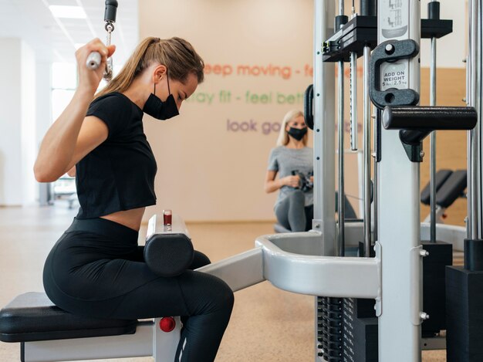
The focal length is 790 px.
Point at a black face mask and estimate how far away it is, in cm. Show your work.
Location: (161, 106)
Opposite edges: (143, 109), (175, 102)
Span in pixels = √((175 - 143)² + (109 - 102)²) = 33 px
Physical span ≈ 9.2 cm
Distance = focal length · physical span / span in pixels = 790 · 9.2 / 33 = 220.2 cm
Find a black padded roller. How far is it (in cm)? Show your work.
Location: (429, 117)
Opposite edges: (383, 117), (477, 117)
Span in pixels = 477 - 383 = 94 px
Physical span ≈ 21.2 cm
Distance = focal length · physical span / span in pixels = 790 · 21.2 / 94 = 178.2 cm
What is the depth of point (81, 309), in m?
1.987
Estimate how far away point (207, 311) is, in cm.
200.0
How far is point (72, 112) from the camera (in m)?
1.810
